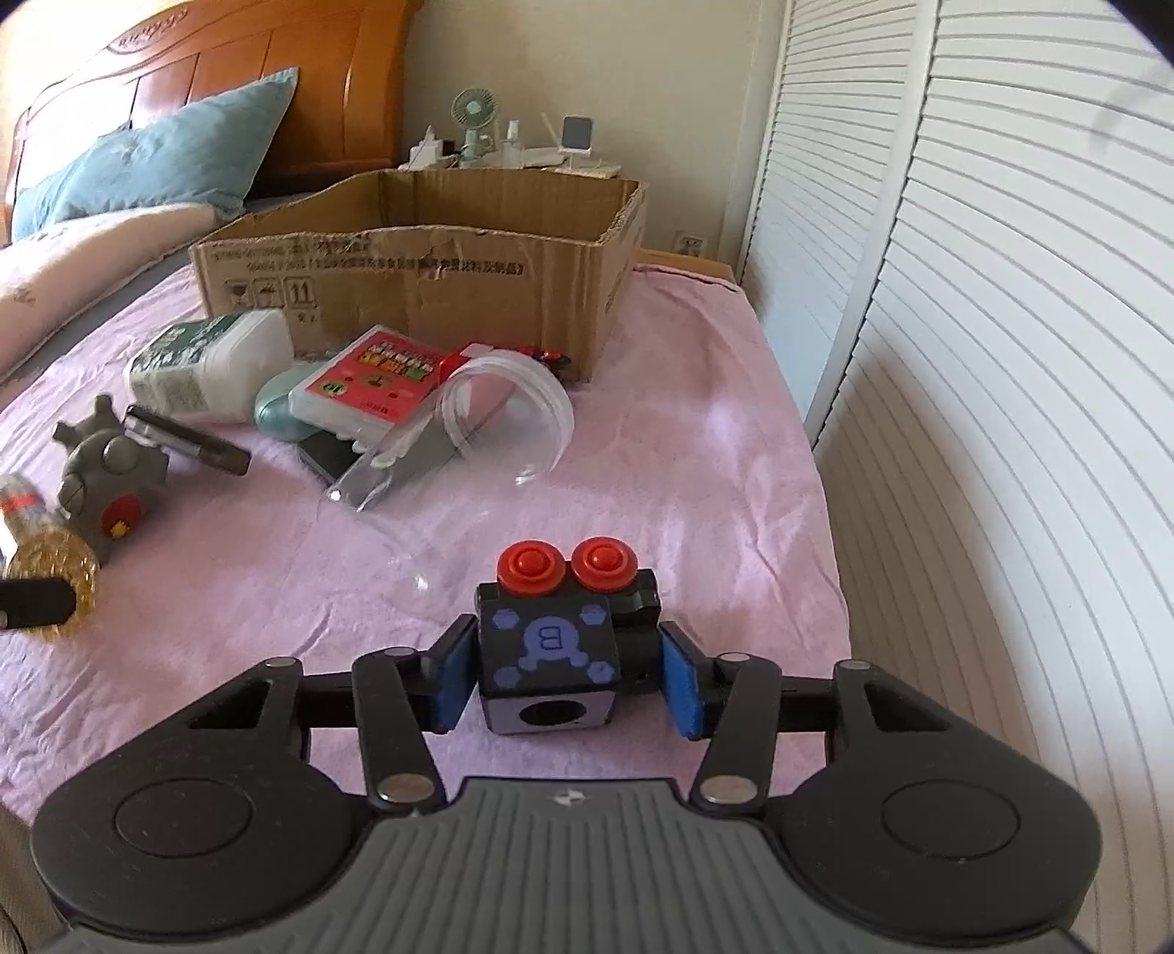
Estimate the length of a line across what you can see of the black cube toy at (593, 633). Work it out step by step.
Real size ≈ 4.4 cm
Endpoints: (478, 639), (657, 630)
Size in the image = √((657 − 478)² + (639 − 630)²) = 179 px
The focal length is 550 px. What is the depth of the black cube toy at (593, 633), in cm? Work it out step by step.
Depth = focal length × real size ÷ size in the image = 550 × 4.4 ÷ 179 = 13.5 cm
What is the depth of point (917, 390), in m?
0.415
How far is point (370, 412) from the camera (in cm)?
20.1
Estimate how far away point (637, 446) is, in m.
0.243
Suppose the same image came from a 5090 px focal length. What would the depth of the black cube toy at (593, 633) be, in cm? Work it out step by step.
Depth = focal length × real size ÷ size in the image = 5090 × 4.4 ÷ 179 = 125.1 cm
